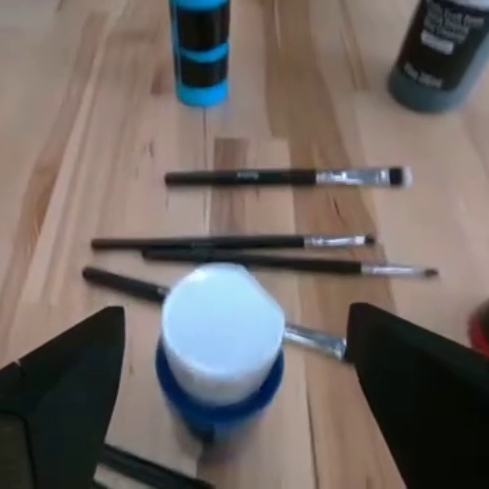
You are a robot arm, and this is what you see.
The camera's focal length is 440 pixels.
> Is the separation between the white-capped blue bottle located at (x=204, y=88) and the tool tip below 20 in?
Yes
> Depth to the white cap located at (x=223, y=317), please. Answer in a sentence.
The distance between the lens and the white cap located at (x=223, y=317) is 3.7 in.
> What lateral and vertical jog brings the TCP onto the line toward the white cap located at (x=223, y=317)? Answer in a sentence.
You point straight at the white cap located at (x=223, y=317) after moving 0.2 in to the left and 0.3 in up.
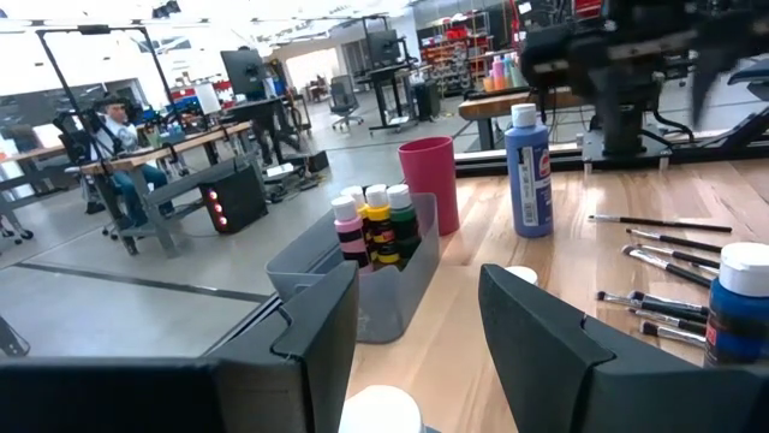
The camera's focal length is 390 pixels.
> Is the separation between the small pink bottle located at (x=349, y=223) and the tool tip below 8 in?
No
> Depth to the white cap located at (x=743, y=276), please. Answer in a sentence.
The distance between the lens and the white cap located at (x=743, y=276) is 8.1 in.
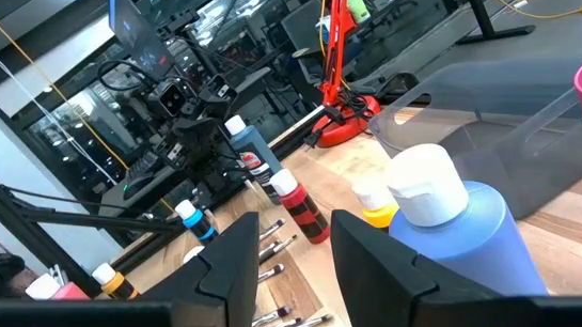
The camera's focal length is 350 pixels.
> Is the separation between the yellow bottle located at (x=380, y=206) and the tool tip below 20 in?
Yes
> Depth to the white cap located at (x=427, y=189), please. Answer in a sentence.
The distance between the lens and the white cap located at (x=427, y=189) is 5.7 in.
